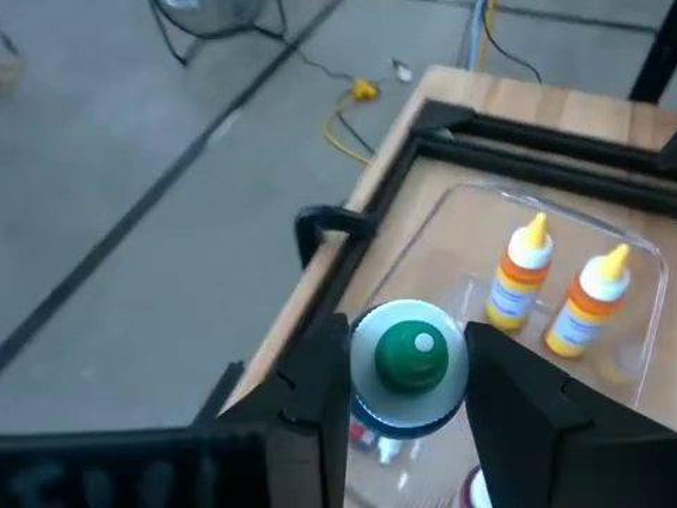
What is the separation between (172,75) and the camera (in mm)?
2232

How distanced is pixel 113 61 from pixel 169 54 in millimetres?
281

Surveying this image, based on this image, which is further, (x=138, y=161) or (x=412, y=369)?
(x=138, y=161)

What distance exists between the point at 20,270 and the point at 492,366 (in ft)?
6.025

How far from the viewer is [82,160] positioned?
1901mm

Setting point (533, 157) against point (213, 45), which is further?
point (213, 45)

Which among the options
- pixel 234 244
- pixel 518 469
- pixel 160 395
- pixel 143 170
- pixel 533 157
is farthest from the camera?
pixel 143 170

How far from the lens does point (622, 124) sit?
50.3 cm

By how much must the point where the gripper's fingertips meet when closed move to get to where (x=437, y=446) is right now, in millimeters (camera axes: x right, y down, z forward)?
(51, 113, 202)

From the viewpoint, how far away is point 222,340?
51.85 inches

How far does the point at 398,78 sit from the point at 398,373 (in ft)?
7.043

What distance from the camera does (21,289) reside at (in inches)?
59.64

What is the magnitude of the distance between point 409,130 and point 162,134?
1705mm

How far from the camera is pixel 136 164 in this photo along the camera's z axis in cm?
185.7

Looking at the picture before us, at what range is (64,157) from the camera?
1.925 m

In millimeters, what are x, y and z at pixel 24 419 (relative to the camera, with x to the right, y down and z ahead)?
(-817, 433, 1235)

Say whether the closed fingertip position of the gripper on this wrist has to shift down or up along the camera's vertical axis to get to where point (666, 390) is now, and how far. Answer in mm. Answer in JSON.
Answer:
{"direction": "down", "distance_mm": 80}

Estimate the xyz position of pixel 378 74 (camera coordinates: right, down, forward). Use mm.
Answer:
(188, -826, 2098)

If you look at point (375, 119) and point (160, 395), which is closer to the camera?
point (160, 395)

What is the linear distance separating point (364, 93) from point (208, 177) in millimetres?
754

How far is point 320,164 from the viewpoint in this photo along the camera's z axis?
5.720 feet

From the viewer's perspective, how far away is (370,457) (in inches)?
12.24

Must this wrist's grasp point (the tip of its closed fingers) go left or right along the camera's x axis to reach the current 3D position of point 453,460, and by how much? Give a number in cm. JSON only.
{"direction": "right", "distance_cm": 6.1}

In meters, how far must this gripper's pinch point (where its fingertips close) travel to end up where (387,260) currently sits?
0.311

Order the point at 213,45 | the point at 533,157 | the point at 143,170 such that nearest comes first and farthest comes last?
the point at 533,157, the point at 143,170, the point at 213,45

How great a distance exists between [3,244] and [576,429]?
1986 mm

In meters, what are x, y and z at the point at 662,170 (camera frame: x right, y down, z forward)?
(0.330, -0.086, 0.440)
